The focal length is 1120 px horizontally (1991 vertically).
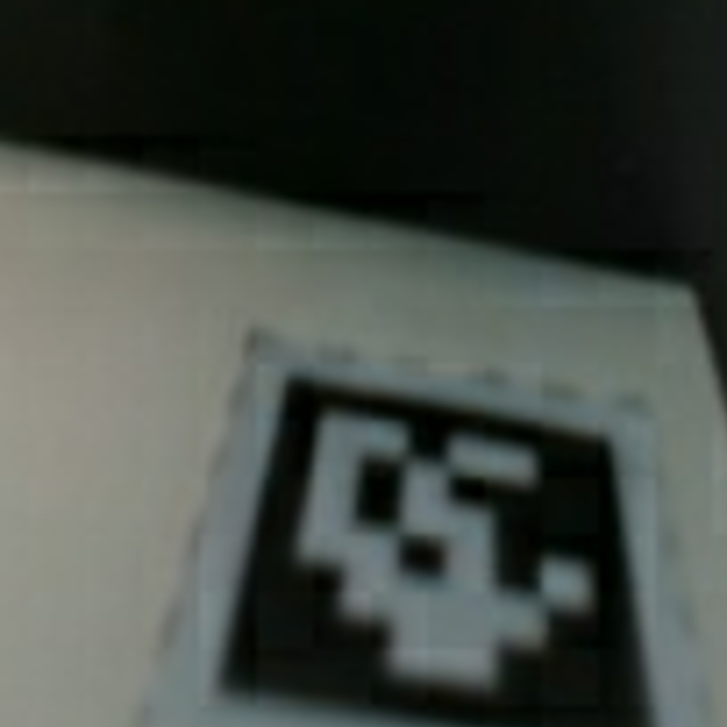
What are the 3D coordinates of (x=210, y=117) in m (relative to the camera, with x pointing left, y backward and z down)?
(0.011, -0.086, -0.010)

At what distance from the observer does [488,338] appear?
0.08m

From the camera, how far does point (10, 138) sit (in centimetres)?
8.8

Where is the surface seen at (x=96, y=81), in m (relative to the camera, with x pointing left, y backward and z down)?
(0.020, -0.086, -0.012)

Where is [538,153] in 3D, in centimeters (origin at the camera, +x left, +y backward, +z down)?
(-1.3, -8.4, -0.9)

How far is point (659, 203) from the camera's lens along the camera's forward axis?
0.275ft

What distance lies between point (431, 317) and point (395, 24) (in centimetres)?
1.3

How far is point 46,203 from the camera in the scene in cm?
8.4

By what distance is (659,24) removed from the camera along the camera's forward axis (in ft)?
0.27

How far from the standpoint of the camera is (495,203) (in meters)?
0.09

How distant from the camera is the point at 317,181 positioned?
0.282 ft

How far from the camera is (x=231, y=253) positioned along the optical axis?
0.270ft

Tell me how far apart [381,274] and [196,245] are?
0.044 feet

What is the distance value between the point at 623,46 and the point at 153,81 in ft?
0.12

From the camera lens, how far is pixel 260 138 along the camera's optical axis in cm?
8.6
